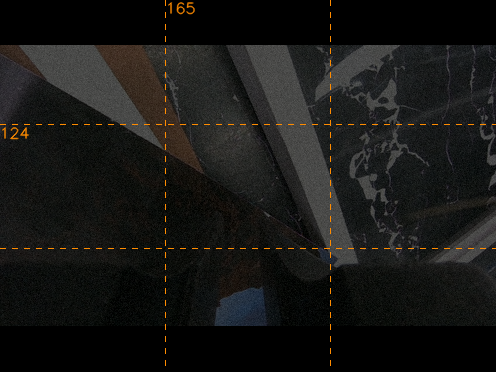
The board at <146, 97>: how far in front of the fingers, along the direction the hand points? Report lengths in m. 0.034
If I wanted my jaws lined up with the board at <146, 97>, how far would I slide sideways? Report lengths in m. left 0.046
